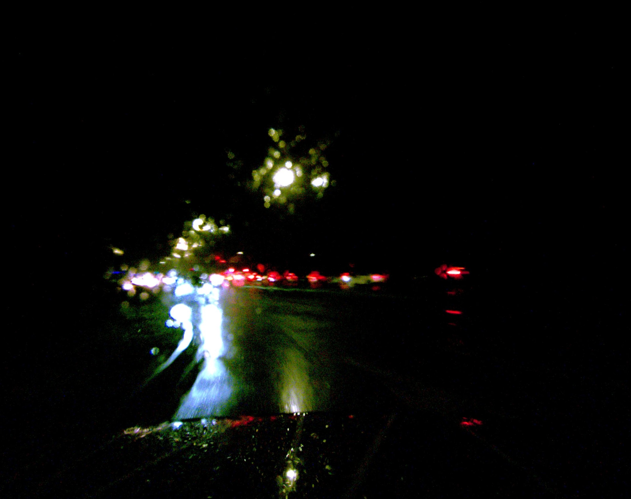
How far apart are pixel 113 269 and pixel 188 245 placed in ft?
157

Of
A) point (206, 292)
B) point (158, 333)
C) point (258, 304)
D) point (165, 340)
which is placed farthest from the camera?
point (206, 292)

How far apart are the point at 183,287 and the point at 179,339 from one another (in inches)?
406

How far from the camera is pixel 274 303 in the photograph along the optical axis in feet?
46.6

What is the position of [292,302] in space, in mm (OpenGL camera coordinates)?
(-1128, -2606, -13207)

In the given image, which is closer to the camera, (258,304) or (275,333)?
(275,333)

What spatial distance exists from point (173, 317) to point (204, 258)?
6030 cm

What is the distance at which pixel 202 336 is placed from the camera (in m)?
7.32

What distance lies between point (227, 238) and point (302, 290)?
62013 millimetres

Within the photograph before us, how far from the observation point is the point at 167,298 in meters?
20.0

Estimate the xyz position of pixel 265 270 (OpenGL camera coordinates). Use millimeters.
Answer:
(-14430, -5904, -77523)

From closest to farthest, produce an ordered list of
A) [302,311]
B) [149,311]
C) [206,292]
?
[302,311] → [149,311] → [206,292]

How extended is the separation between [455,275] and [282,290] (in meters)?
13.0

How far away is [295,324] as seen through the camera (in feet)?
28.2

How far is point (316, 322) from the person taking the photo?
8451 mm

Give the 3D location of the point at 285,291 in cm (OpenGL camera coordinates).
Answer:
(-241, -341, -2186)

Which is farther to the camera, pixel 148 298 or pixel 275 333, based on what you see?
pixel 148 298

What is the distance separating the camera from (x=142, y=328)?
7.63m

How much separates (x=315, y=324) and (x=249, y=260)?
7337 centimetres

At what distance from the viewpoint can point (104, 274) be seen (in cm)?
1805

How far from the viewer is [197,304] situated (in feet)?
50.2

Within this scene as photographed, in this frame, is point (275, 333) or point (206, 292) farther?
point (206, 292)

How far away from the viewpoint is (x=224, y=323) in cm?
912
